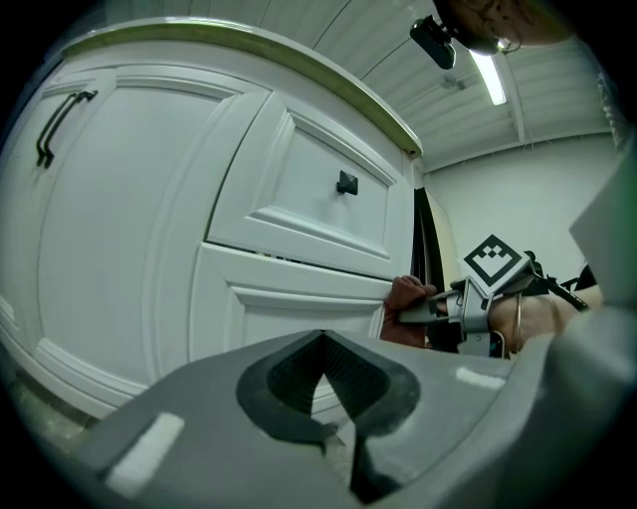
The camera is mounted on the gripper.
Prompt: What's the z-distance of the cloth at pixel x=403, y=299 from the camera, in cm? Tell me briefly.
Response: Maybe 19.1 cm.

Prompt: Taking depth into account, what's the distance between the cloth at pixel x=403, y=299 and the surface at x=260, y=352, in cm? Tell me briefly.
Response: The distance is about 19.4 cm.

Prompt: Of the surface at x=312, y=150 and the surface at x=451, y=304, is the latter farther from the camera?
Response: Nope.

